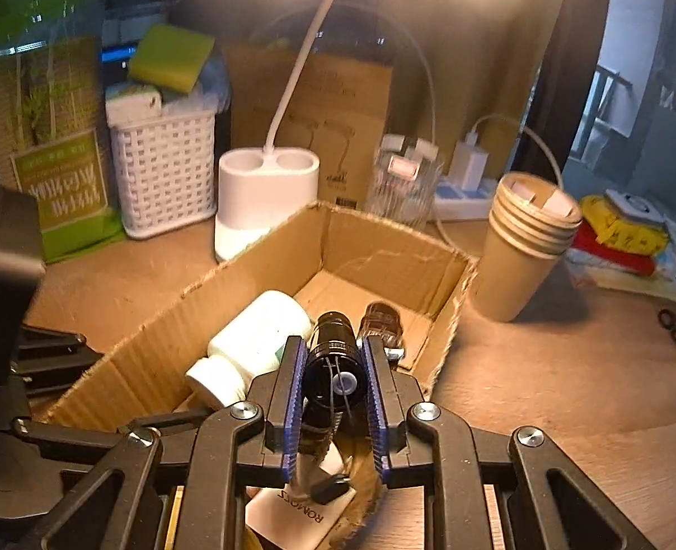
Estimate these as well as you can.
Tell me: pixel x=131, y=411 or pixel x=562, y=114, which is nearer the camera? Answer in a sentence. Between pixel x=131, y=411 and pixel x=562, y=114, the one more in the foreground is pixel x=131, y=411.
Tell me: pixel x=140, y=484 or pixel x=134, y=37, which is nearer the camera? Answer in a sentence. Between pixel x=140, y=484 and pixel x=134, y=37, the one more in the foreground is pixel x=140, y=484.
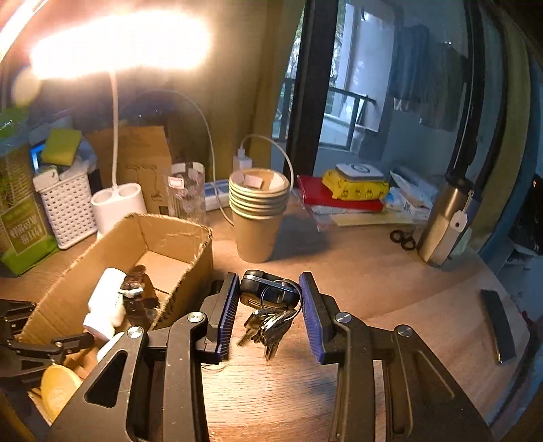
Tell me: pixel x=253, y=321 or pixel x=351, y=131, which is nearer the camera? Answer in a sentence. Between pixel x=253, y=321 and pixel x=351, y=131, the one more in the foreground is pixel x=253, y=321.
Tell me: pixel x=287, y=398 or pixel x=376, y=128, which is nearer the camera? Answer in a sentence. Between pixel x=287, y=398 and pixel x=376, y=128, the one more in the foreground is pixel x=287, y=398.
